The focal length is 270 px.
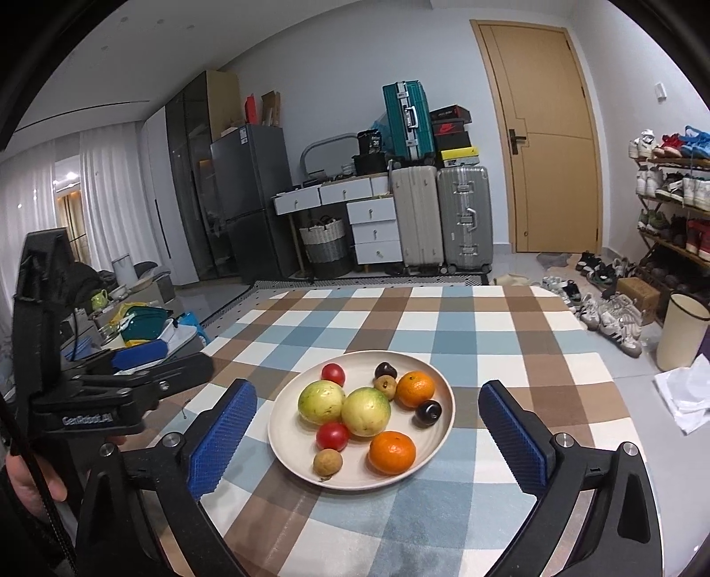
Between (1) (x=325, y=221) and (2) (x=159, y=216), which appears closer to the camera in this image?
(1) (x=325, y=221)

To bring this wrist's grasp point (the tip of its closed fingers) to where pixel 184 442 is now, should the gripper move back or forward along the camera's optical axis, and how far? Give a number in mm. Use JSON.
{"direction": "back", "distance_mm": 68}

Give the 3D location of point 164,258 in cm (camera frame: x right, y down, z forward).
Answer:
(-264.0, -65.2, 277.8)

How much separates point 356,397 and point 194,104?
3.182 m

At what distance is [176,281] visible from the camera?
2.916 meters

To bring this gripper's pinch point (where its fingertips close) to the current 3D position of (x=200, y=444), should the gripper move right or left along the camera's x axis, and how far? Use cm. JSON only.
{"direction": "left", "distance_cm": 5.1}

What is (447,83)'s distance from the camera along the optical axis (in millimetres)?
1536

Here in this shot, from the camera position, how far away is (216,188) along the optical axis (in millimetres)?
2179

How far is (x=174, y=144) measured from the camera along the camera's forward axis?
2.026 meters

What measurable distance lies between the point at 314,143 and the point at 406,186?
1063 millimetres

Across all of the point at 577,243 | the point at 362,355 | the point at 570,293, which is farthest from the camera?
the point at 577,243

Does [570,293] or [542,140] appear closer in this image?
[570,293]

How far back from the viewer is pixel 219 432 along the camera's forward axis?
7.4 centimetres

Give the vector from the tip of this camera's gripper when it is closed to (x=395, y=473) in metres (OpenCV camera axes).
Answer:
(0.022, 0.102, 0.068)

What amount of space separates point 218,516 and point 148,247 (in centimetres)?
375.7

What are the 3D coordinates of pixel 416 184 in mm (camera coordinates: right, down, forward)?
(310, -800, 1625)

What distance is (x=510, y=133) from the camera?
1588 mm

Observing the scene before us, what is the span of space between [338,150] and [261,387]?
7.313 ft

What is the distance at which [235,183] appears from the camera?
1.962 metres

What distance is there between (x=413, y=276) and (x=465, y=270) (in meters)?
0.364

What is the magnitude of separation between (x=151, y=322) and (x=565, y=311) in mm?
1114

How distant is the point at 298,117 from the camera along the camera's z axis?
2010mm

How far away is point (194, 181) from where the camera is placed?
2183 millimetres

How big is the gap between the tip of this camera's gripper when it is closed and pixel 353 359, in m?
0.226

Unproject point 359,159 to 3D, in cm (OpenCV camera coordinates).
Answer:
(-6.3, -104.4, 171.7)

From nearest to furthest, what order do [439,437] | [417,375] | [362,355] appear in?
[439,437] < [417,375] < [362,355]

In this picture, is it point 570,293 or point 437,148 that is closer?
point 570,293
